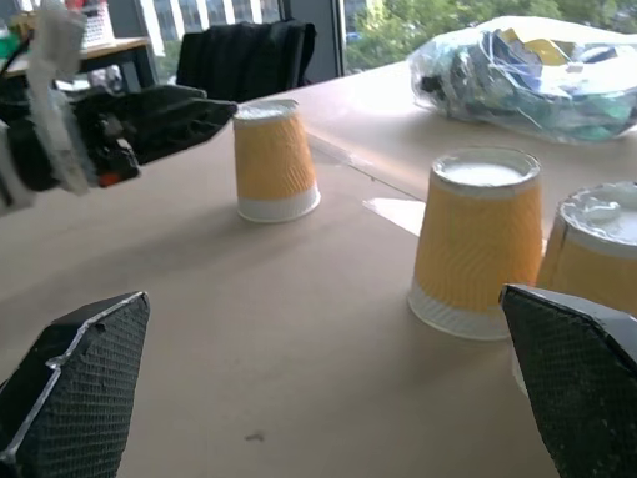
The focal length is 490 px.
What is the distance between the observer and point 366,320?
0.937 ft

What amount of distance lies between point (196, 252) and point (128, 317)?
292mm

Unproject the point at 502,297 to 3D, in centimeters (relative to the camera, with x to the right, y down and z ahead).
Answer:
(3.8, 1.2, 10.4)

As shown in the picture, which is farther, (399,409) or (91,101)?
(91,101)

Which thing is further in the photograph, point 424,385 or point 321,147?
point 321,147

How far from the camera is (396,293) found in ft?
0.995

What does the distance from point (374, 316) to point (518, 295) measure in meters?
0.192

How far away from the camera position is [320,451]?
212 mm

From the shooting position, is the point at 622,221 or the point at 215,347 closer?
the point at 622,221

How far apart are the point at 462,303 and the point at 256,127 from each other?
0.203 meters

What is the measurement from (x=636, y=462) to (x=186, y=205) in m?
0.424

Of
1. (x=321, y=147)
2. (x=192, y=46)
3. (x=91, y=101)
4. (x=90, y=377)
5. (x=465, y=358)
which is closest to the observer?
(x=90, y=377)

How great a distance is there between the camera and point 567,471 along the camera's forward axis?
81 millimetres

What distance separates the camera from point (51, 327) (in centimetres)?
7.4

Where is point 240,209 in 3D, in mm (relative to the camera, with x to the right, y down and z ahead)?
(-66, -25, 416)

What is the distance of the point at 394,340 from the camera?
26.8 cm

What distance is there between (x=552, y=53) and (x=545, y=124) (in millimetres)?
80

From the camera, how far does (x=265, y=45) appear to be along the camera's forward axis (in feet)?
3.541

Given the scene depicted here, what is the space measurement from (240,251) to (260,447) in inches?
6.93

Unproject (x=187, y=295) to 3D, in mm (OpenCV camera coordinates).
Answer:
(-88, 38, 326)

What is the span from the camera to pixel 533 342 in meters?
0.092

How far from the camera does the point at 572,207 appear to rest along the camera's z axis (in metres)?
0.213

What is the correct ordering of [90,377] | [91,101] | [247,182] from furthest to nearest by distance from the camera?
[247,182] → [91,101] → [90,377]
